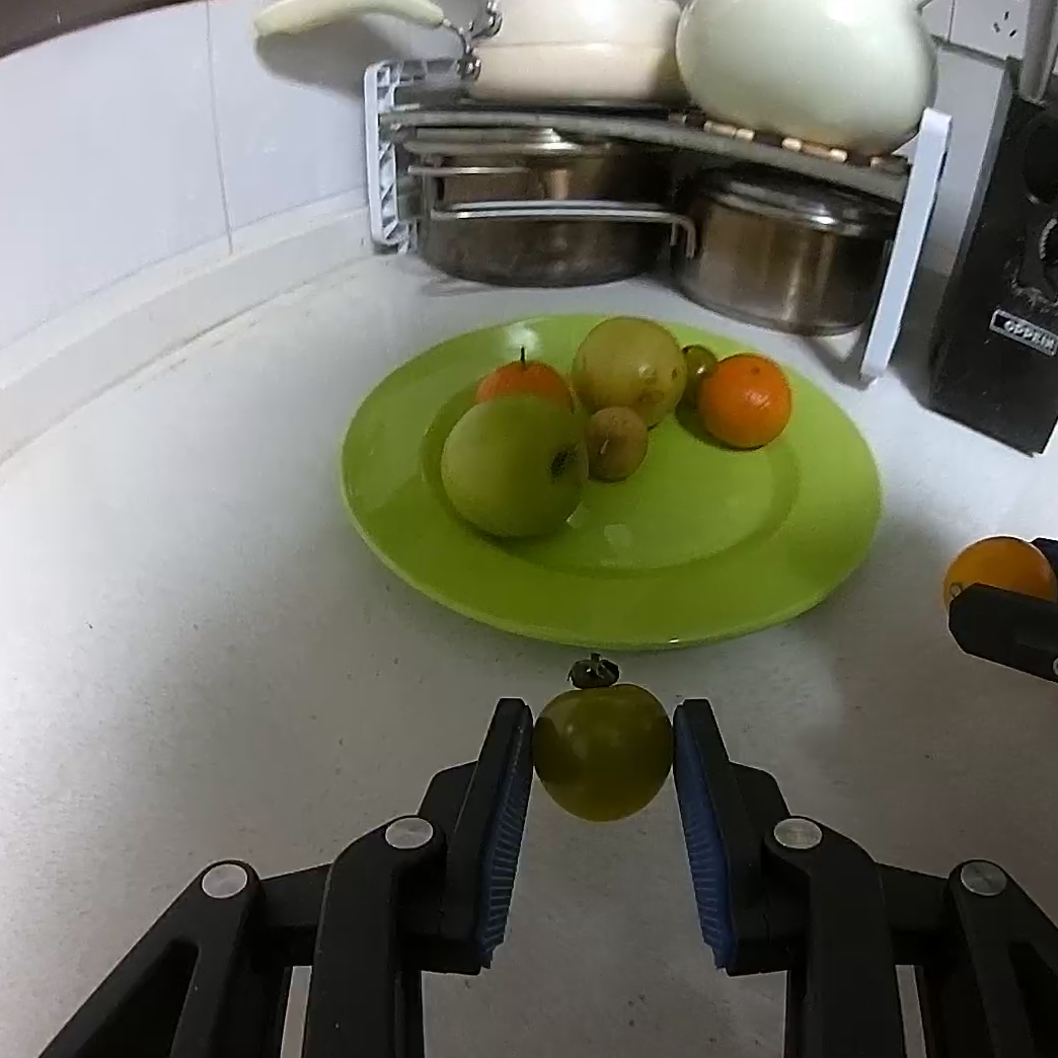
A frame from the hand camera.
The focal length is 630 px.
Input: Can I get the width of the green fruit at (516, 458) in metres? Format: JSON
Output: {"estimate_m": 0.049}
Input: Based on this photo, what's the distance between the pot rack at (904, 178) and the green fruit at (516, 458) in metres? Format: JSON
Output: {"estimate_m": 0.248}
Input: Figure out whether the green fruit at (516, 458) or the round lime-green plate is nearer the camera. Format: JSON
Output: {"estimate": "green fruit"}
